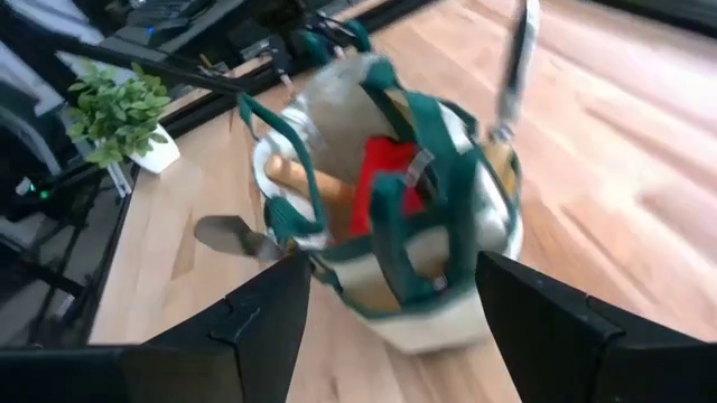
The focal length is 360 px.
What is the distance between the camera and pixel column 570, row 85? 388 mm
What is the distance between the camera and the wooden handle at pixel column 298, row 174? 243 mm
What is the distance between the camera and pixel column 420, row 85? 488 mm
What is the distance between the camera and pixel column 607, row 118? 342 mm
